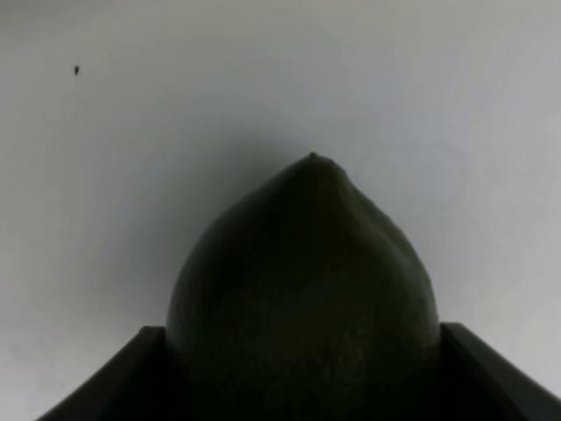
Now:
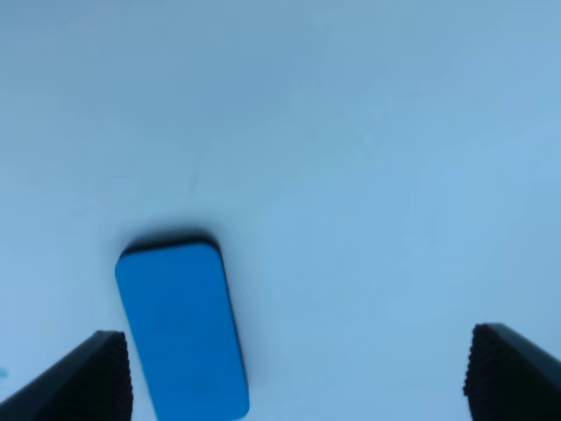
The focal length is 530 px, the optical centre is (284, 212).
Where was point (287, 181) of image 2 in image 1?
out of view
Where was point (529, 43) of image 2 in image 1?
out of view
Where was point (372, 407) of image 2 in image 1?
out of view
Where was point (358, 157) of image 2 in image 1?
out of view
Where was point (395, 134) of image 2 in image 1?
out of view
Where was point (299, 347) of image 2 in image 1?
out of view
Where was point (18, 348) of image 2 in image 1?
out of view
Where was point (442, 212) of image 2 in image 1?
out of view
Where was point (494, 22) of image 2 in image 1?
out of view
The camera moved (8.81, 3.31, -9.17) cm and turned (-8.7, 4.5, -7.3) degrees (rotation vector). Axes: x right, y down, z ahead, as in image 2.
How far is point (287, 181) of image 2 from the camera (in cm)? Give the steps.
Same point in image 1: out of view, so can't triangulate
Depth by eye ≈ 25.0 cm
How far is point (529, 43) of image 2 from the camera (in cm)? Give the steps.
Same point in image 1: out of view, so can't triangulate
Depth by eye ≈ 25.0 cm
